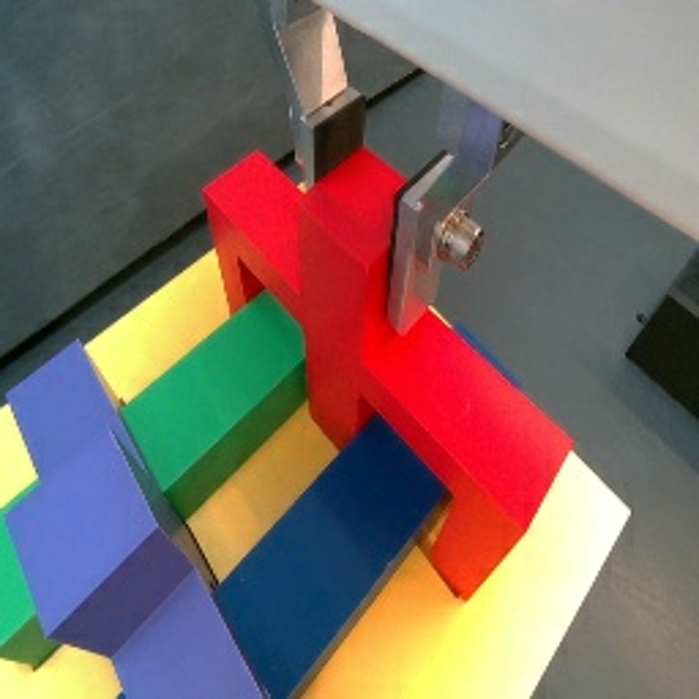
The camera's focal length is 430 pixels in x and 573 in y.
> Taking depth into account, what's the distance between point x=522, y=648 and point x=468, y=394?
8.5 cm
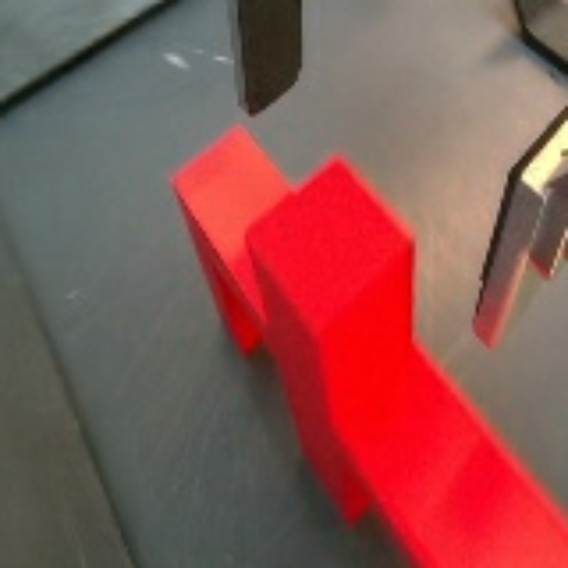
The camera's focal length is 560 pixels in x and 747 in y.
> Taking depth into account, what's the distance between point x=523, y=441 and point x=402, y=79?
16.8 cm
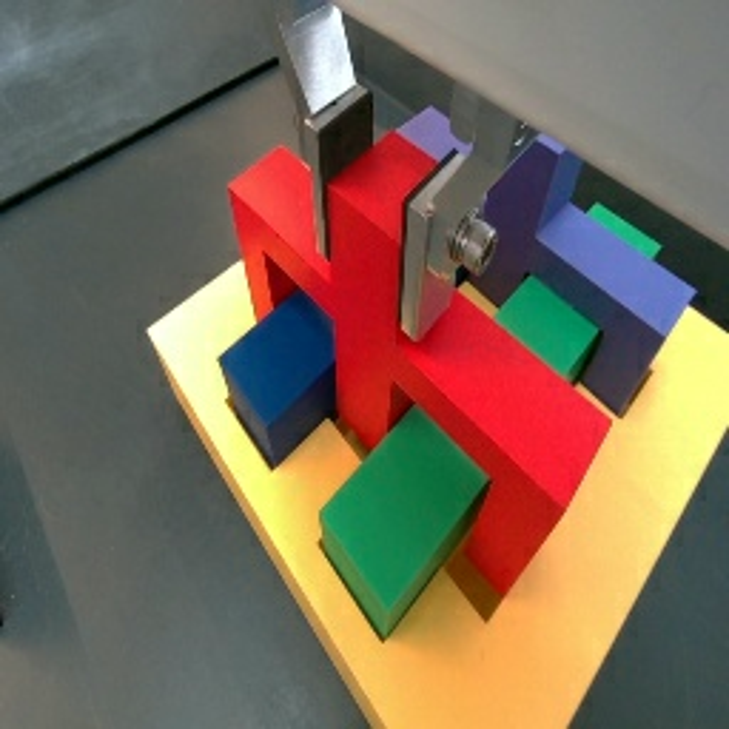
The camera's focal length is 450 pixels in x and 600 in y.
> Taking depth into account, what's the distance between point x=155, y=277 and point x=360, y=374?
22.3 cm
